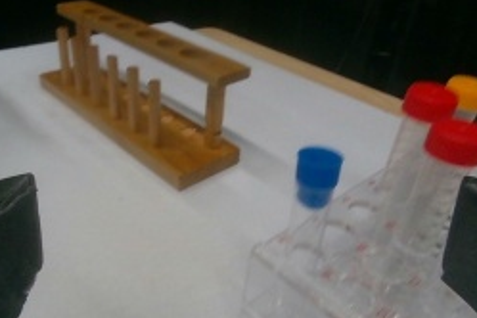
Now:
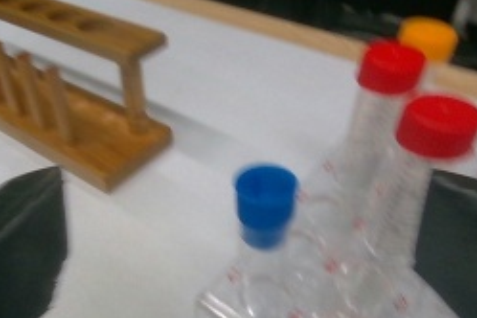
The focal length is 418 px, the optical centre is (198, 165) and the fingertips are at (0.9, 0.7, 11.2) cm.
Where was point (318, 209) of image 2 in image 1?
[358, 211]
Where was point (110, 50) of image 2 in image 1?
[203, 73]
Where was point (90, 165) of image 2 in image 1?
[169, 165]
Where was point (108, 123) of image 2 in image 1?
[187, 136]
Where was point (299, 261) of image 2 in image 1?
[337, 241]
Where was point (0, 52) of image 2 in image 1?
[114, 65]
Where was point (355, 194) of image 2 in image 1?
[389, 204]
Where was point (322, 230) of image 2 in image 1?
[359, 224]
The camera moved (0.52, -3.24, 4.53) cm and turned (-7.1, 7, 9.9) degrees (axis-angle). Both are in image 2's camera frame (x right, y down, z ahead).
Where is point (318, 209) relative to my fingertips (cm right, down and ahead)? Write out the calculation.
Match in image 1: (358, 211)
Lens distortion: small
Without the rotation = (358, 211) rotated by (7.1, -7, -9.9) degrees = (303, 136)
Parallax in y = 136 - 209 = -73 px
Pixels from centre = 136 - 165 = -29 px
Depth = (focal length * move down - pixels from centre * move ahead) / parallax = (418 * (-3.24) - (-29) * 4.53) / (-73) = (-1354.32 - (-131.37)) / (-73) = -1222.95 / (-73) = 16.8 cm
Right of the camera = (x - centre x) * depth / focal length = (318 - 198) * 16.8 / 418 = 4.8 cm
Down from the camera = (y - centre y) * depth / focal length = (209 - 165) * 16.8 / 418 = 1.8 cm
Offset = (right, down, depth) - fingertips = (4.8, 1.8, 16.8) - (0.9, 0.7, 11.2) = (3.9, 1.1, 5.6) cm
Between the fingers? no
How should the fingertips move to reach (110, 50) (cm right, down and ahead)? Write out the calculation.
Match in image 1: (203, 73)
Lens distortion: small
Without the rotation = (203, 73) rotated by (7.1, -7, -9.9) degrees = (130, 21)
Parallax in y = 21 - 50 = -29 px
Pixels from centre = 21 - 165 = -144 px
Depth = (focal length * move down - pixels from centre * move ahead) / parallax = (418 * (-3.24) - (-144) * 4.53) / (-29) = (-1354.32 - (-652.32)) / (-29) = -702 / (-29) = 24.2 cm
Right of the camera = (x - centre x) * depth / focal length = (110 - 198) * 24.2 / 418 = -5.1 cm
Down from the camera = (y - centre y) * depth / focal length = (50 - 165) * 24.2 / 418 = -6.7 cm
Offset = (right, down, depth) - fingertips = (-5.1, -6.7, 24.2) - (0.9, 0.7, 11.2) = (-6.0, -7.4, 13.0) cm
Between the fingers? no
